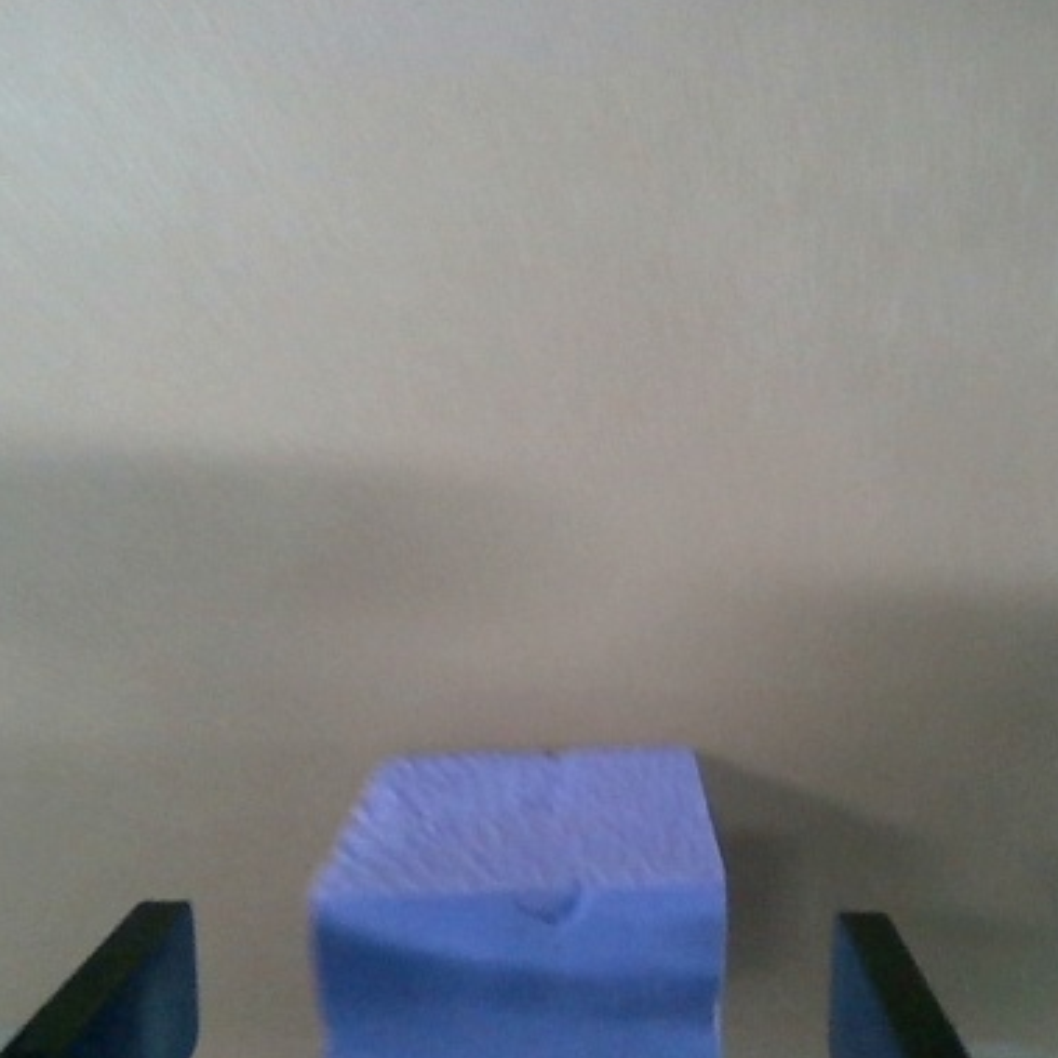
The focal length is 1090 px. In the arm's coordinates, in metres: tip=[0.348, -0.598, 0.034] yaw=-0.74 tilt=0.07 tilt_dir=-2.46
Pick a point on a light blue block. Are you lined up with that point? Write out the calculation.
Light blue block: pixel (515, 905)
Going straight down, the gripper lands at: (515, 965)
Error right in the image ≈ 0.002 m
Error up in the image ≈ 0.021 m
Image right, in the arm's axes = (cos(yaw), sin(yaw)) = (cos(-0.74), sin(-0.74)) = (0.738, -0.674)
Image up, in the arm's axes = (-sin(yaw), cos(yaw)) = (0.674, 0.738)
Move = error right × image right + error up × image up = 0.002 × (0.738, -0.674) + 0.021 × (0.674, 0.738) = (0.016, 0.014) m
Target = tip + move = (0.348, -0.598) + (0.016, 0.014) = (0.364, -0.584) m
Length of the move = √(0.016² + 0.014²) = 0.021 m
Lined up (within 0.02 m)? 0.021 ≥ 0.02, so no
